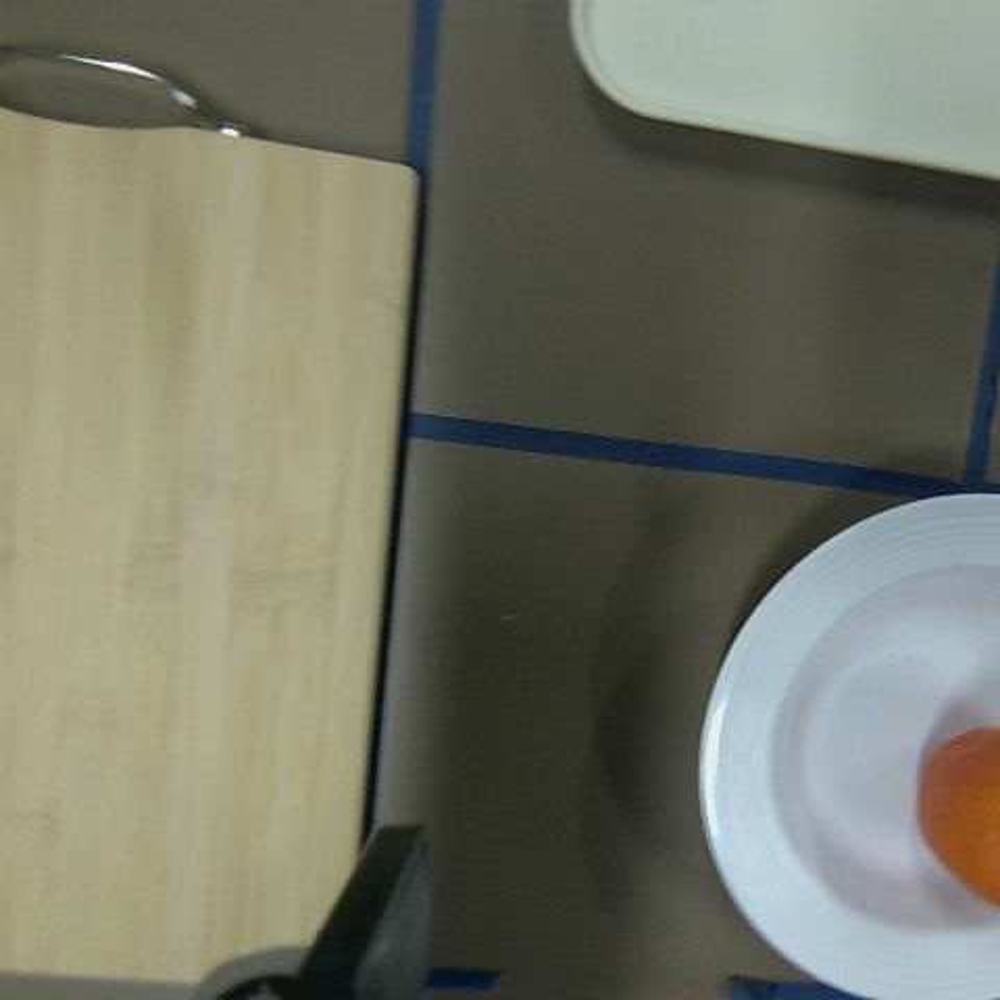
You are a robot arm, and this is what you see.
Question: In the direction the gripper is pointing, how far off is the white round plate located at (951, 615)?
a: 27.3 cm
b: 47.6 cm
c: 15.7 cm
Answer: a

